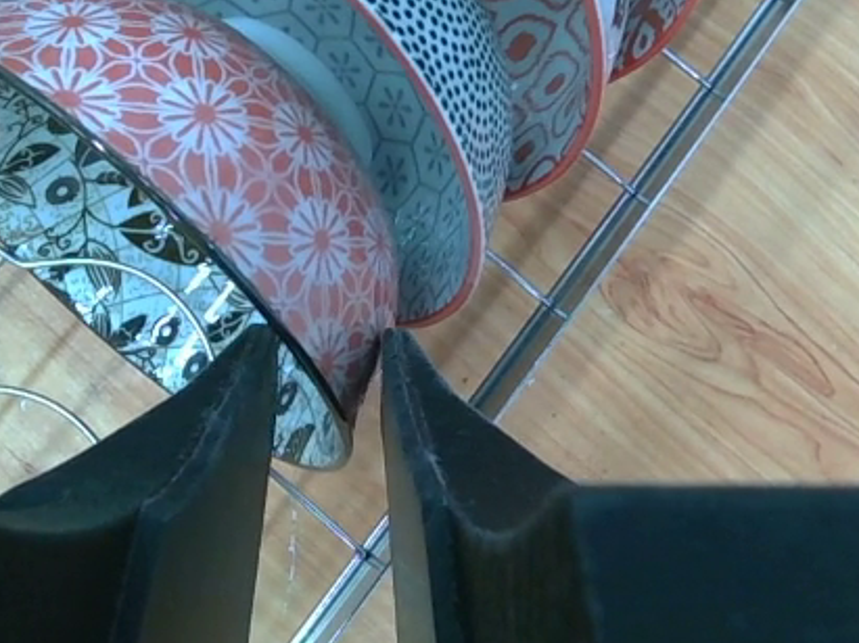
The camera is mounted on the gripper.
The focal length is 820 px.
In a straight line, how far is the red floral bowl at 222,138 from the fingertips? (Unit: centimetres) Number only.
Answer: 4.7
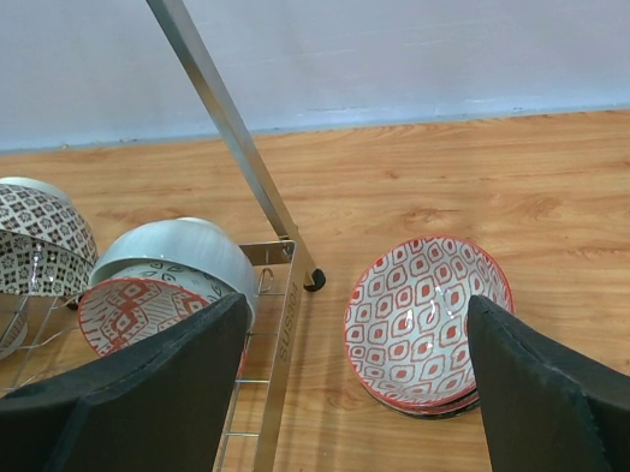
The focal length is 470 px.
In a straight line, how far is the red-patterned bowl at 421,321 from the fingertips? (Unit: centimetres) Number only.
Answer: 21.4
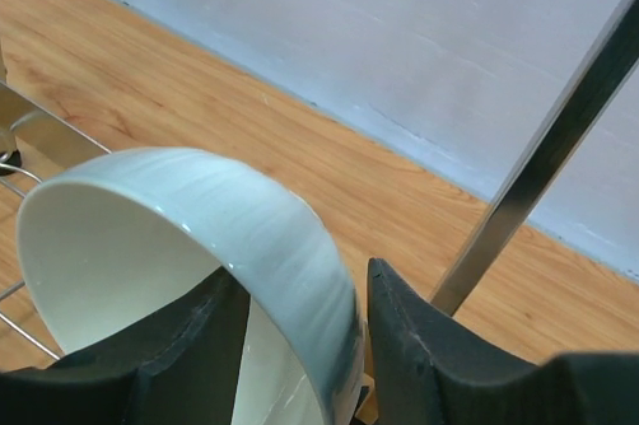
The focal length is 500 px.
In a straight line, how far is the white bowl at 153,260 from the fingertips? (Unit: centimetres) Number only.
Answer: 6.5
